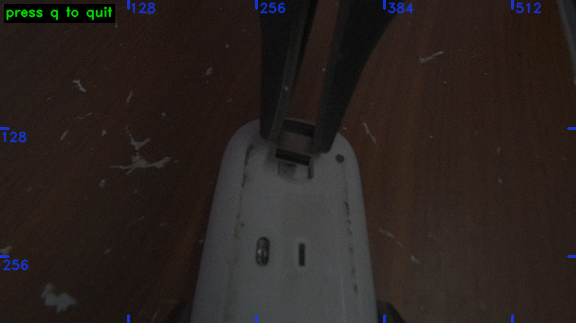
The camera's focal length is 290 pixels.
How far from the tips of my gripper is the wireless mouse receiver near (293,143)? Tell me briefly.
Distance is 5.2 centimeters.

